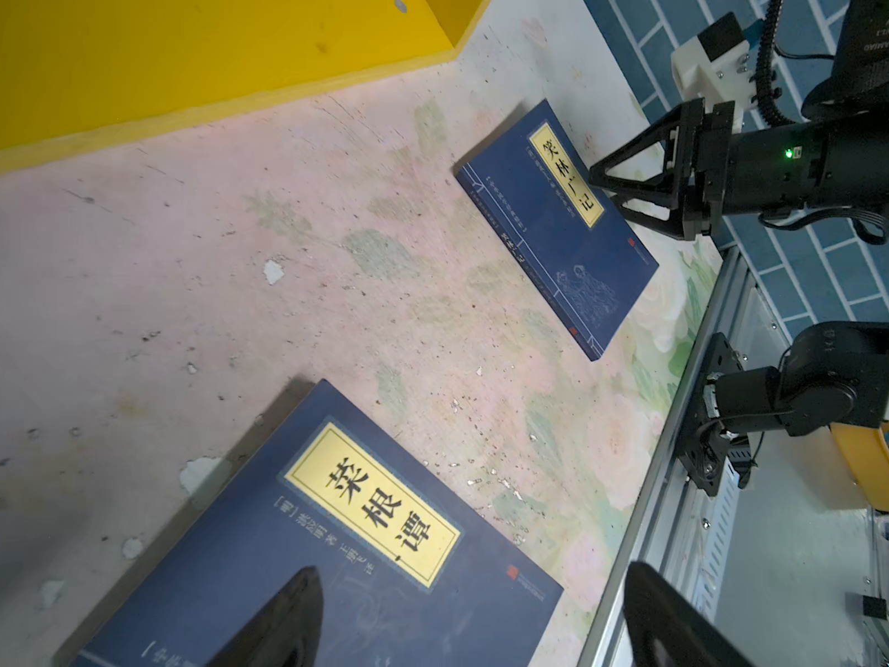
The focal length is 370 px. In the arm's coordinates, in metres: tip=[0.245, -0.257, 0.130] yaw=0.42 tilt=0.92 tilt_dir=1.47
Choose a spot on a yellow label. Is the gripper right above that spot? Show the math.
Yellow label: pixel (336, 471)
Where the gripper would land: (345, 538)
Gap right in the image ≈ -0.007 m
Gap up in the image ≈ 0.028 m
Image right, in the arm's axes = (cos(yaw), sin(yaw)) = (cos(0.42), sin(0.42)) = (0.913, 0.408)
Image up, in the arm's axes = (-sin(yaw), cos(yaw)) = (-0.408, 0.913)
Move = gap right · image right + gap up · image up = -0.007 · (0.913, 0.408) + 0.028 · (-0.408, 0.913) = (-0.018, 0.023) m
New position = tip + move = (0.245, -0.257) + (-0.018, 0.023) = (0.227, -0.234) m
Distance to move = √((-0.018)² + 0.023²) = 0.029 m
Lined up (within 0.02 m)? 0.029 ≥ 0.02, so no
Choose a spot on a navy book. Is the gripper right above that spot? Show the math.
Navy book: pixel (580, 253)
Where the gripper would land: (345, 538)
Gap right in the image ≈ 0.190 m
Gap up in the image ≈ 0.207 m
Image right, in the arm's axes = (cos(yaw), sin(yaw)) = (cos(0.42), sin(0.42)) = (0.913, 0.408)
Image up, in the arm's axes = (-sin(yaw), cos(yaw)) = (-0.408, 0.913)
Move = gap right · image right + gap up · image up = 0.190 · (0.913, 0.408) + 0.207 · (-0.408, 0.913) = (0.089, 0.267) m
New position = tip + move = (0.245, -0.257) + (0.089, 0.267) = (0.334, 0.010) m
Distance to move = √(0.089² + 0.267²) = 0.281 m
Lined up (within 0.02 m)? 0.281 ≥ 0.02, so no
